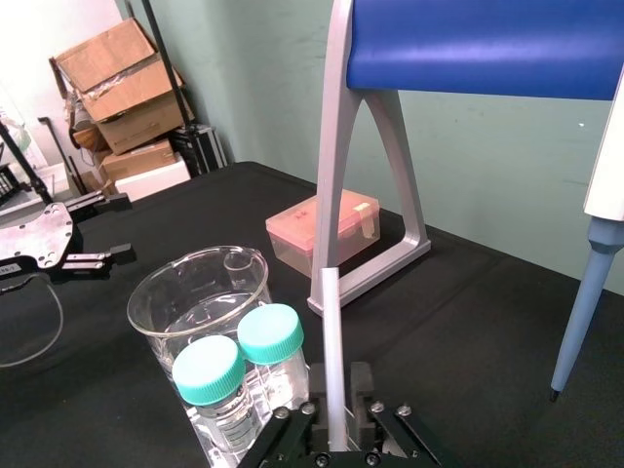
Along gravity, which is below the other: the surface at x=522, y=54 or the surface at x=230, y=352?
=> The surface at x=230, y=352.
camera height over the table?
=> Roughly 0.262 m.
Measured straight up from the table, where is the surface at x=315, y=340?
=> Roughly 0.000 m.
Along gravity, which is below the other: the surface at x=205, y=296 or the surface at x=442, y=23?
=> The surface at x=205, y=296.
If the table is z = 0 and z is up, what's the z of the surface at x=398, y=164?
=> Roughly 0.116 m.
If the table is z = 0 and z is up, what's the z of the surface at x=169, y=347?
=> Roughly 0.110 m.
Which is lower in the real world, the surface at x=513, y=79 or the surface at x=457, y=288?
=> The surface at x=457, y=288.
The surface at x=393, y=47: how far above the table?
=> Roughly 0.230 m.
